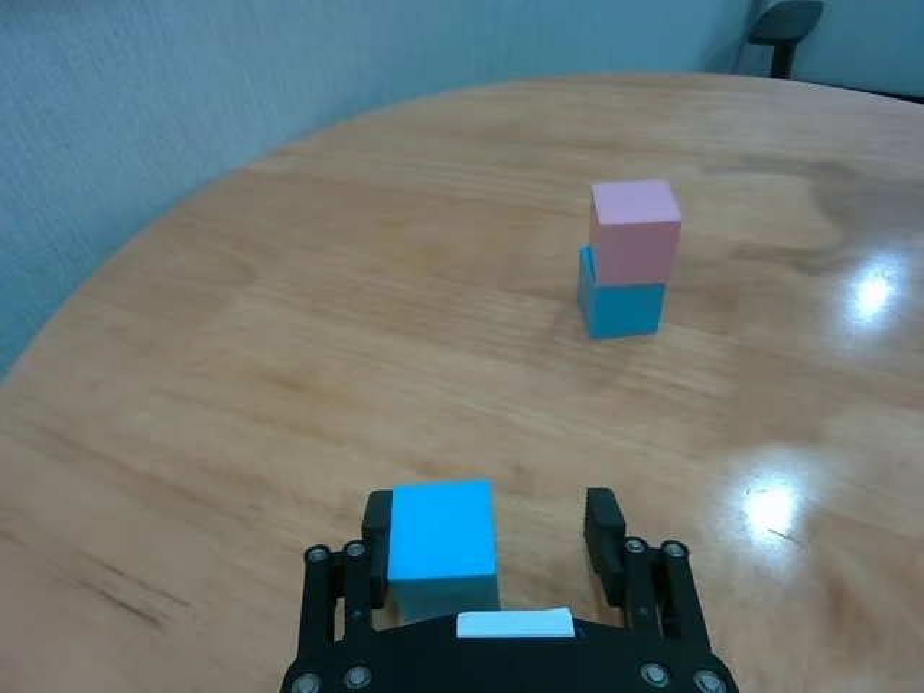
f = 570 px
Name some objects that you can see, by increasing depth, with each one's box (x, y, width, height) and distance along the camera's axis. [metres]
1. blue cube: [388, 481, 112, 141]; 0.153 m
2. pink cube: [589, 180, 92, 106]; 0.210 m
3. blue cube: [578, 245, 88, 94]; 0.241 m

